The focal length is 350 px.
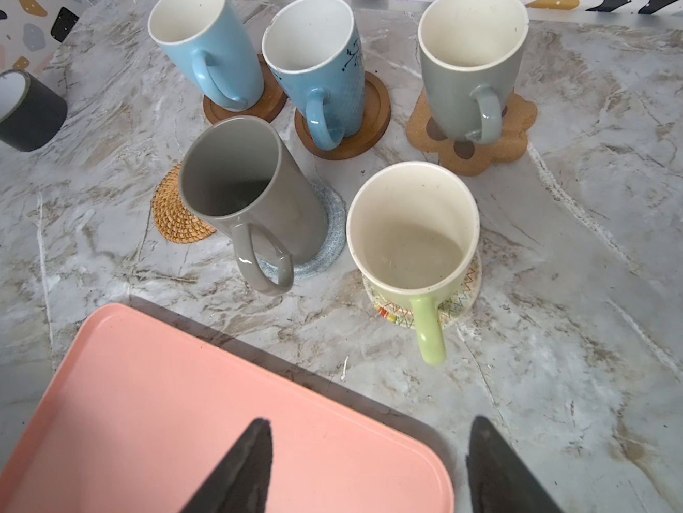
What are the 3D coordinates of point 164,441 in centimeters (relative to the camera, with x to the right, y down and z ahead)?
(-15.4, 15.2, 33.1)

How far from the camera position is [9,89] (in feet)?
1.619

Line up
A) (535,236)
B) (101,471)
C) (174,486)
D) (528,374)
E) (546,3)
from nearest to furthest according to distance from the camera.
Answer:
(528,374) < (535,236) < (174,486) < (101,471) < (546,3)

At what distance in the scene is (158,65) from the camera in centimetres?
50.6

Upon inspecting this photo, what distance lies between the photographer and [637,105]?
0.300m

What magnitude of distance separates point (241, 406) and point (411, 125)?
0.983ft

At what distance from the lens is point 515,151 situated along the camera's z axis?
31.4cm

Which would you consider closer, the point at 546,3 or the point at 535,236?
the point at 535,236

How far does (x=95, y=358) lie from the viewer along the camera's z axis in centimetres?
37.7

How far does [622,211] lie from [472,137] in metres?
0.141

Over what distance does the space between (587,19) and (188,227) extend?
1.620 ft

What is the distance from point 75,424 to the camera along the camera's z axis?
0.361 m

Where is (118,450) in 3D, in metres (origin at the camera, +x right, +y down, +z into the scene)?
(-0.198, 0.162, 0.341)

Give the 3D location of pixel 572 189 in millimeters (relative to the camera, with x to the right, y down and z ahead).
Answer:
(210, -57, 295)

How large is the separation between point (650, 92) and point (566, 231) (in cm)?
16.0

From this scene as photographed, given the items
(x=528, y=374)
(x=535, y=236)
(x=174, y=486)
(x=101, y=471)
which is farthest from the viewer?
(x=101, y=471)

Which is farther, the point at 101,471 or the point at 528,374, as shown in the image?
the point at 101,471

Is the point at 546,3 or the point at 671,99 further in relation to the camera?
the point at 546,3

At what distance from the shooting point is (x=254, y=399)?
12.51 inches

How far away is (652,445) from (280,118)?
1.446 feet

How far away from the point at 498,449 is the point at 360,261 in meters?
0.145

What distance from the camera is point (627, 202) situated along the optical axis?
0.914ft

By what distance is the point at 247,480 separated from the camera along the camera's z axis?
80 millimetres
